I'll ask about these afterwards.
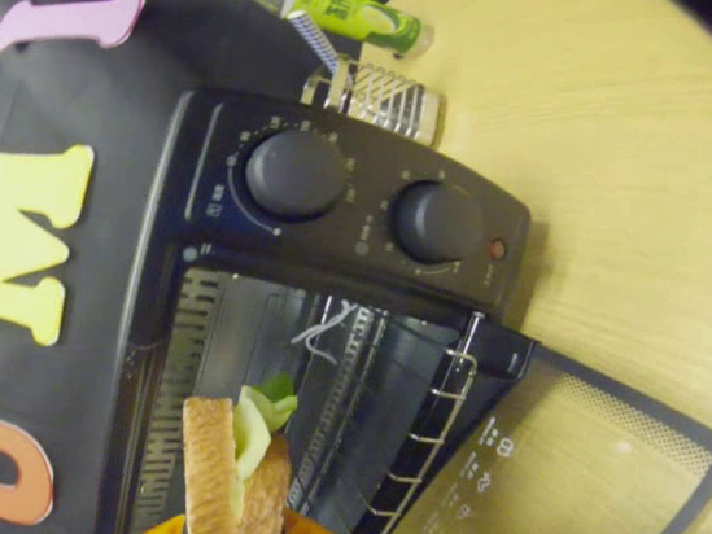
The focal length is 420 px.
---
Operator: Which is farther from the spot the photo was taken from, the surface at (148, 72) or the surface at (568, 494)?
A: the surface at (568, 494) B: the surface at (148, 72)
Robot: B: the surface at (148, 72)
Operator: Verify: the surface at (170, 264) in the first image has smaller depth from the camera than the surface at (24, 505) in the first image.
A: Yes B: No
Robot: A: Yes
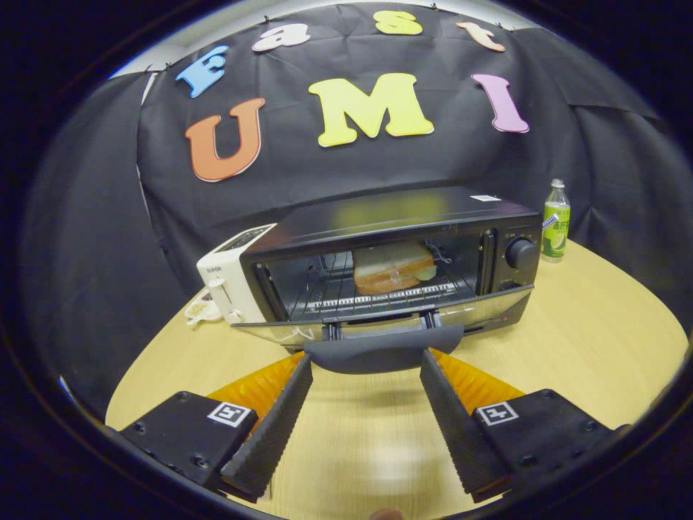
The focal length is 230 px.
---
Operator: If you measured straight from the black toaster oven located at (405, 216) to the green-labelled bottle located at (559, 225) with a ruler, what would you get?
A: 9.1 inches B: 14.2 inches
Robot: B: 14.2 inches
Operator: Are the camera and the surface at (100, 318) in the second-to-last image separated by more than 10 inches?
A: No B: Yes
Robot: B: Yes
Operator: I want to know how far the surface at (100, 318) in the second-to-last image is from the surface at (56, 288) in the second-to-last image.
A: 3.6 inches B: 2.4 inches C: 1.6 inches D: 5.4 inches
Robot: A: 3.6 inches
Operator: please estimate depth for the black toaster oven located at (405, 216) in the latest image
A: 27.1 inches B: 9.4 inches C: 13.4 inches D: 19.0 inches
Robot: B: 9.4 inches
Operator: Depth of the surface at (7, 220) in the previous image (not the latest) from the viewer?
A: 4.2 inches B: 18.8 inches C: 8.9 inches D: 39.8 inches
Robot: B: 18.8 inches
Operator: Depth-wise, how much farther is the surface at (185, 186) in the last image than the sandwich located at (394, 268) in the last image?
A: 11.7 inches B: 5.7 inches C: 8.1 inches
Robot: A: 11.7 inches
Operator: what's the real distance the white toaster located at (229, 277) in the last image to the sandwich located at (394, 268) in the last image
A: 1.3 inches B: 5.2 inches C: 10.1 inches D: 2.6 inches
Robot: C: 10.1 inches
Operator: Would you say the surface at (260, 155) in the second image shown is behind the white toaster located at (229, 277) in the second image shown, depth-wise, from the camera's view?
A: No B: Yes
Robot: B: Yes
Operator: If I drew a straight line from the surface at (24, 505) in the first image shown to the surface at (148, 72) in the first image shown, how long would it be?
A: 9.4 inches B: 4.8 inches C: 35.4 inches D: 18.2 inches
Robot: C: 35.4 inches
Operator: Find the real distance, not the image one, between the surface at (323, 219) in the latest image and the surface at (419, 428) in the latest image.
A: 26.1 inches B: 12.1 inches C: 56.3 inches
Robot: B: 12.1 inches
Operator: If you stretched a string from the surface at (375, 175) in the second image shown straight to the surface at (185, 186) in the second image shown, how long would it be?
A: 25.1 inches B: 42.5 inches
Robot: A: 25.1 inches
